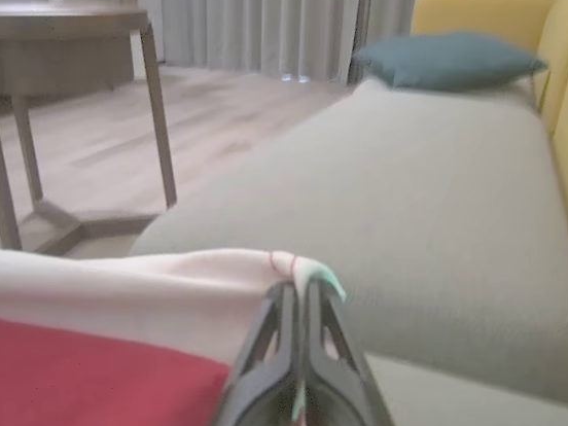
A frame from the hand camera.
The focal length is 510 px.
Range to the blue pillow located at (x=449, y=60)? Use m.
Around 1.537 m.
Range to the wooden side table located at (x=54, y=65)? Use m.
Around 1.042 m.
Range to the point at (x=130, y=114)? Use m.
Around 2.659 m.
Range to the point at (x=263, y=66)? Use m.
Around 3.936 m.
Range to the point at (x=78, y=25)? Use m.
Around 1.018 m.
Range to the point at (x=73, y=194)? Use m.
Around 1.654 m.
